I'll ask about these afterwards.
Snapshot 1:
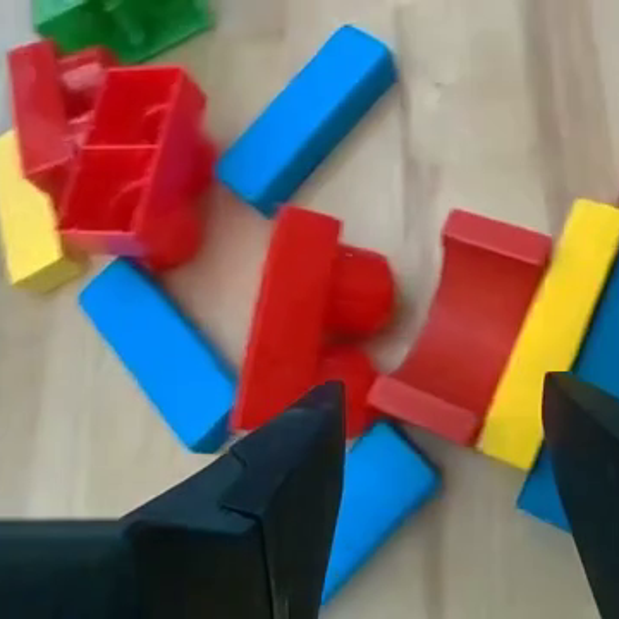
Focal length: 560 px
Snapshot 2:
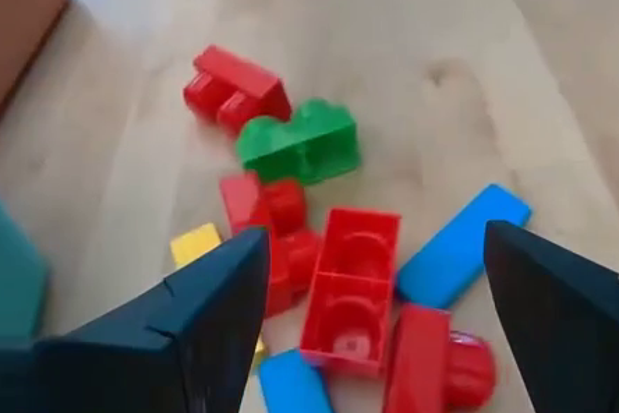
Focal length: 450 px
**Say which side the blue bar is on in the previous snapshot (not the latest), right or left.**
left

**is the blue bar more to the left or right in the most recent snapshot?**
right

